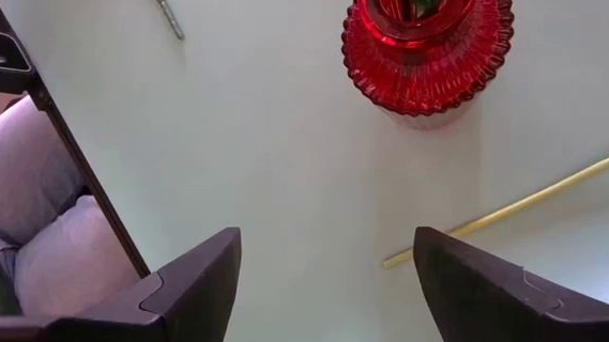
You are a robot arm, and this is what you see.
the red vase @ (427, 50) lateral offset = right by 2.5 cm
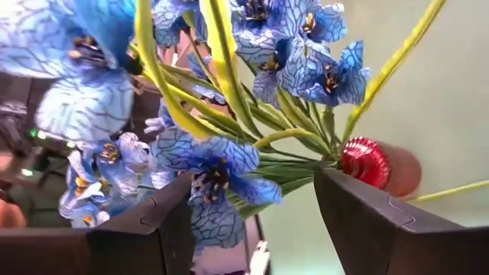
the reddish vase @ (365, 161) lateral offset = right by 10.0 cm
